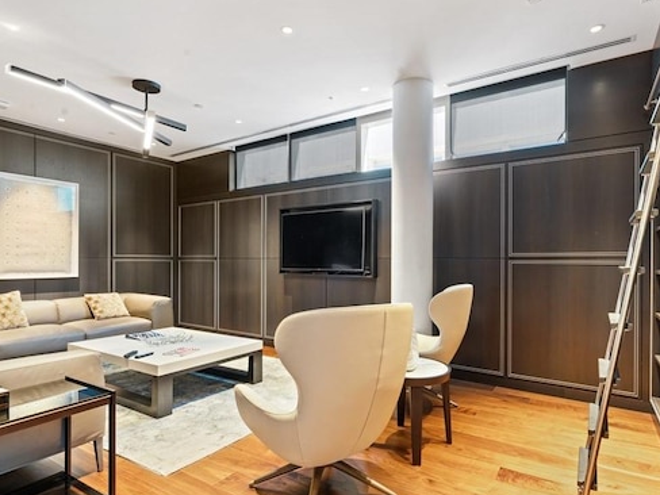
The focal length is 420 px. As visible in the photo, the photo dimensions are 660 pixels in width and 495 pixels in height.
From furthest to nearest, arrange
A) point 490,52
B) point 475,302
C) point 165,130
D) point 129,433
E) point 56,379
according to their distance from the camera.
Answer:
point 165,130 > point 475,302 > point 490,52 > point 129,433 > point 56,379

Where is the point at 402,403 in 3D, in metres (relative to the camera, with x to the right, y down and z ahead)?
(0.55, 1.19, 3.09)

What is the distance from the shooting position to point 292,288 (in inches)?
221

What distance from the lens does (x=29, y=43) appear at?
3.47 m

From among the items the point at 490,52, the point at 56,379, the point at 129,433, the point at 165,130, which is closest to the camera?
the point at 56,379

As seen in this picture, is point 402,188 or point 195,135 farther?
point 195,135

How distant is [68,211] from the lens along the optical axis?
5.85m

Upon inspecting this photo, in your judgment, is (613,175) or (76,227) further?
(76,227)

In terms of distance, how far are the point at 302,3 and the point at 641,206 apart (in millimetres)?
2404

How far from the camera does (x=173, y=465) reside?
2443mm

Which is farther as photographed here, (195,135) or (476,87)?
(195,135)

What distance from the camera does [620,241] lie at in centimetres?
335

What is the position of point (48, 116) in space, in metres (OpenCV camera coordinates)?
(-3.41, -1.58, 5.24)

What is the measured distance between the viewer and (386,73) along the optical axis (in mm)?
3835

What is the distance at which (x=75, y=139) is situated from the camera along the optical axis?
5.98 meters

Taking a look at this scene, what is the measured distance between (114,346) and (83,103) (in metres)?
2.79

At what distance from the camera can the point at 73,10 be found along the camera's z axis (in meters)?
2.99

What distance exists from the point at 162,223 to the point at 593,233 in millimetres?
6179

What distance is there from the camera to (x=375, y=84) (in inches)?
161

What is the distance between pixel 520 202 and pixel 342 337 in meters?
2.85

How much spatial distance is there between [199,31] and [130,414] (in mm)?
2988

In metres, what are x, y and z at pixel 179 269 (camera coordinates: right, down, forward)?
(-2.56, 0.39, 7.20)

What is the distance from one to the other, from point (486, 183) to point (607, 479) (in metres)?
2.64
